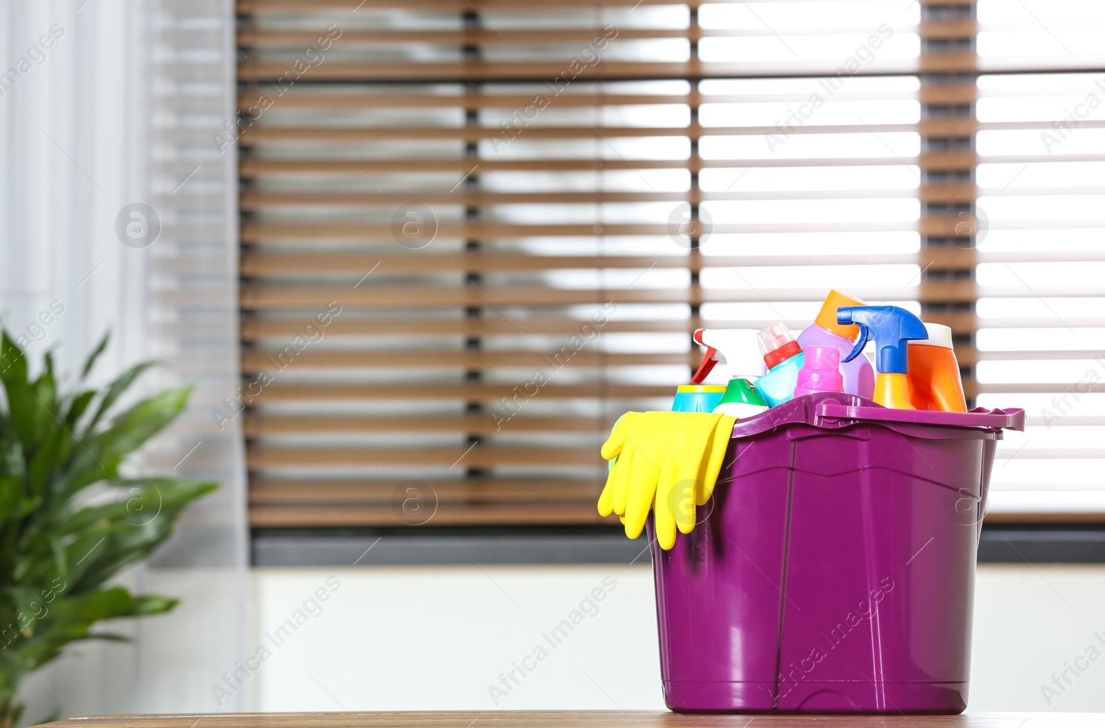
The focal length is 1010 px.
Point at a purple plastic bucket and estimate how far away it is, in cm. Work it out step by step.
Position in the image: (831, 562)
Opposite edges: (672, 709), (1020, 410)
Size in the image = √((1020 - 672)² + (709 - 410)²) = 459 px
Actual size ≈ 37.8 cm
Depth = focal length · actual size / size in the image = 1010 · 37.8 / 459 = 83.2 cm
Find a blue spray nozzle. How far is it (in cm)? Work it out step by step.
Position in the image: (884, 333)
Opposite edges: (838, 309), (907, 349)
Size in the image = √((907 - 838)² + (349 - 309)²) = 80 px
Actual size ≈ 7.0 cm
Depth = focal length · actual size / size in the image = 1010 · 7.0 / 80 = 88.4 cm
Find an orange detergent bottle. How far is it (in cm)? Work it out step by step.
Position in the image: (936, 372)
Opposite edges: (928, 324), (942, 411)
Size in the image = √((942 - 928)² + (411 - 324)²) = 88 px
Actual size ≈ 7.9 cm
Depth = focal length · actual size / size in the image = 1010 · 7.9 / 88 = 90.7 cm
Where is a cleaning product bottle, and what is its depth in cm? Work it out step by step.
Position in the image: (841, 342)
Opposite edges: (822, 304), (869, 399)
Size in the image = √((869 - 822)² + (399 - 304)²) = 106 px
Actual size ≈ 9.6 cm
Depth = focal length · actual size / size in the image = 1010 · 9.6 / 106 = 91.5 cm
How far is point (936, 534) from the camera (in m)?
0.837
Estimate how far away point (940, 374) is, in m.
0.898
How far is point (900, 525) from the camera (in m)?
0.832
